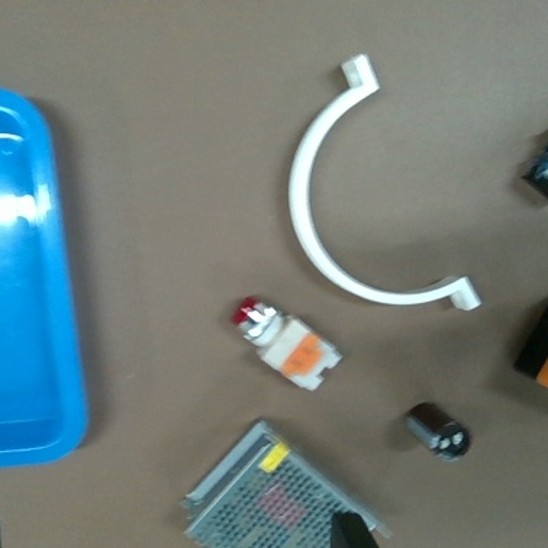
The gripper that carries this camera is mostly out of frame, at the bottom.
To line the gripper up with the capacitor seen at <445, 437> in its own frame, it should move 19 centimetres right and 4 centimetres down.
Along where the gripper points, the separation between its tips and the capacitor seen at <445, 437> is 24 centimetres.
